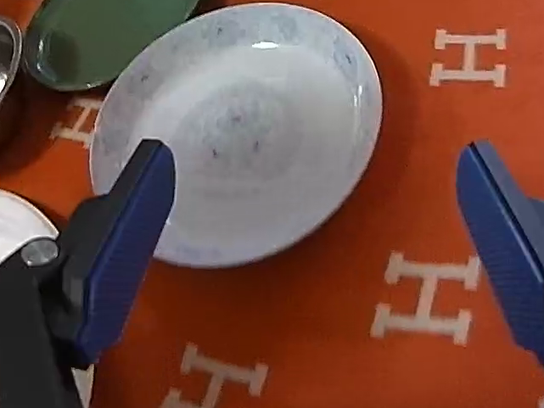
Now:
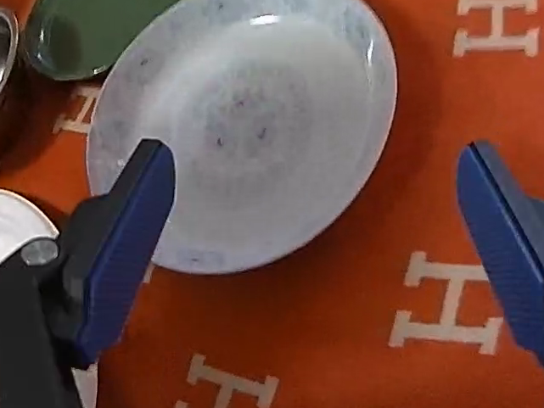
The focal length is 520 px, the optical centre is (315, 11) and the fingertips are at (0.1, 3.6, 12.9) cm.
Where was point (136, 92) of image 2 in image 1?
[137, 105]
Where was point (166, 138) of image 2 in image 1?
[166, 140]
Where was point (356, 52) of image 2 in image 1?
[344, 77]
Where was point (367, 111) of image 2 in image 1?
[353, 129]
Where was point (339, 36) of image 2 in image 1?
[329, 62]
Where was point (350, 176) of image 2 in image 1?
[337, 185]
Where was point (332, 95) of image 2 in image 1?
[321, 114]
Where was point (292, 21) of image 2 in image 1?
[286, 47]
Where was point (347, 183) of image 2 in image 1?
[334, 191]
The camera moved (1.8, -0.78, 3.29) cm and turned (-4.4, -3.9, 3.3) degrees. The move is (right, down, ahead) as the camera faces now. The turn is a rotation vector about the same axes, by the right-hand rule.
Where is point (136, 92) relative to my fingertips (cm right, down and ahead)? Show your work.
Same point in image 1: (137, 105)
Lens distortion: small
Corrected for the turn = (137, 105) rotated by (4.4, 3.9, -3.3) degrees = (182, 72)
Parallax in x = 182 - 136 = 46 px
Pixels from centre = 182 - 315 = -133 px
Depth = (focal length · move right - pixels from centre · move ahead) / parallax = (520 · 1.8 - (-133) · 3.29) / 46 = (936 - (-437.57)) / 46 = 1373.57 / 46 = 29.9 cm
Right of the camera ≈ -10.8 cm
Down from the camera ≈ 4.9 cm
From the fingertips = (right, down, depth) - fingertips = (-10.8, 4.9, 29.9) - (0.1, 3.6, 12.9) = (-10.9, 1.3, 17.0) cm
Would the fingertips close on that exact spot? no
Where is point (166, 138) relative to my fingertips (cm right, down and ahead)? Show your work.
Same point in image 1: (166, 140)
Lens distortion: small
Corrected for the turn = (166, 140) rotated by (4.4, 3.9, -3.3) degrees = (212, 104)
Parallax in x = 212 - 166 = 46 px
Pixels from centre = 212 - 315 = -103 px
Depth = (focal length · move right - pixels from centre · move ahead) / parallax = (520 · 1.8 - (-103) · 3.29) / 46 = (936 - (-338.87)) / 46 = 1274.87 / 46 = 27.7 cm
Right of the camera ≈ -8.4 cm
Down from the camera ≈ 7.1 cm
From the fingertips = (right, down, depth) - fingertips = (-8.4, 7.1, 27.7) - (0.1, 3.6, 12.9) = (-8.5, 3.5, 14.8) cm
Would the fingertips close on that exact spot? no
